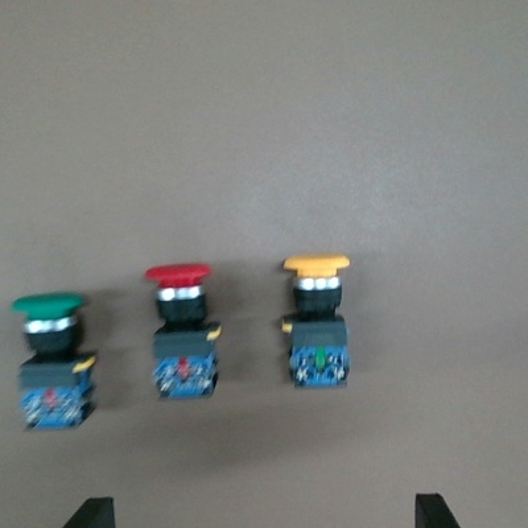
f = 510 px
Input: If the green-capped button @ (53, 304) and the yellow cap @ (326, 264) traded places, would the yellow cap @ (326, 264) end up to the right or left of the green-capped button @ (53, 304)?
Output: left
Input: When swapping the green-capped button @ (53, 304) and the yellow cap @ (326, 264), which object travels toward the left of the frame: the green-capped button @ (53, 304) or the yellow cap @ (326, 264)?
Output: the yellow cap
